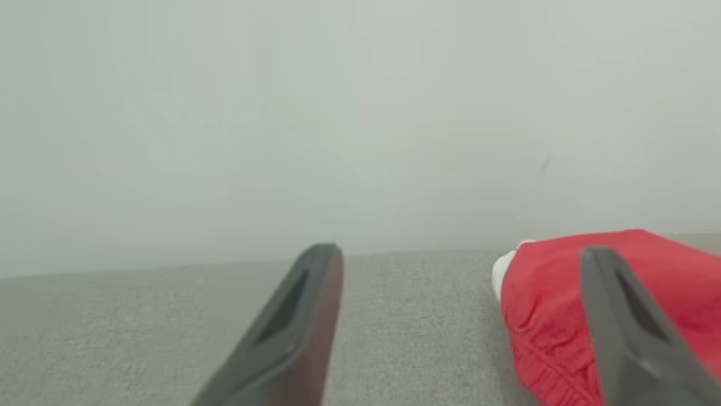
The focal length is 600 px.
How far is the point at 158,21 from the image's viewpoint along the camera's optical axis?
1.679ft

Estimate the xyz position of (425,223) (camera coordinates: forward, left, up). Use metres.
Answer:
(0.600, -0.068, -0.018)

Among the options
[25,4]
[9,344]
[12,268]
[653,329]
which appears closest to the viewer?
[653,329]

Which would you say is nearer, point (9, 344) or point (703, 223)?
point (9, 344)

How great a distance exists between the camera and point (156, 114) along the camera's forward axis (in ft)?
1.779

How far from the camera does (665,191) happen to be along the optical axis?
60.0 centimetres

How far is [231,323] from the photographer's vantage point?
350mm

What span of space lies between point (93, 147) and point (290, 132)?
16.9cm

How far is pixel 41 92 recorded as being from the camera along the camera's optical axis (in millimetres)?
530

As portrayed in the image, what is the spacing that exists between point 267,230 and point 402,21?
23.4 cm

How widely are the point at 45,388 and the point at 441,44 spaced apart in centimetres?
39.2

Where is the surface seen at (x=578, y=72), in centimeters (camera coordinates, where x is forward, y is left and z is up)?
(54.5, -20.8, 12.6)

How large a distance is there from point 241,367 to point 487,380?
0.745 ft

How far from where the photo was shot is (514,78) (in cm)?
54.5

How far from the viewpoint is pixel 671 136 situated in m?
0.576

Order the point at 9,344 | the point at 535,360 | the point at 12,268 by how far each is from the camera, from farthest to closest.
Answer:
the point at 12,268 → the point at 9,344 → the point at 535,360

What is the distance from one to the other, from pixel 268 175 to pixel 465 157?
0.613 ft

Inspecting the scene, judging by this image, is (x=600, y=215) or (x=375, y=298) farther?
(x=600, y=215)

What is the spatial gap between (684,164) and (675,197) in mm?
38

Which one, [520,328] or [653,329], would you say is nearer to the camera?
[653,329]

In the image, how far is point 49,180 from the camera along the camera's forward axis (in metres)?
0.561

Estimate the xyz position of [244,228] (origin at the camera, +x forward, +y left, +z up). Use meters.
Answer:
(0.590, 0.107, -0.022)

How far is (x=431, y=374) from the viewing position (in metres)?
0.294
